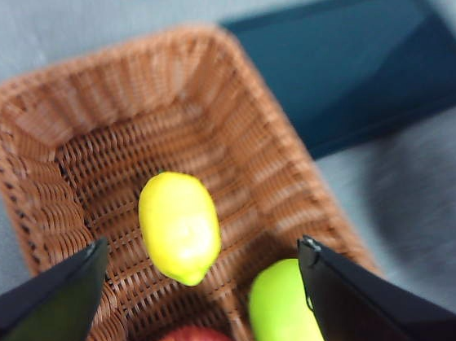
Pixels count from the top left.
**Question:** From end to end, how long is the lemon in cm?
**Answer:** 8.0cm.

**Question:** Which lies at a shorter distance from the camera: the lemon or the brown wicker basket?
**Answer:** The lemon.

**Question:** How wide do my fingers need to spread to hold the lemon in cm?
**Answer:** 5.2cm.

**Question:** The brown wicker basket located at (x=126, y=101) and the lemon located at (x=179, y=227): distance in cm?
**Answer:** 12.8cm.

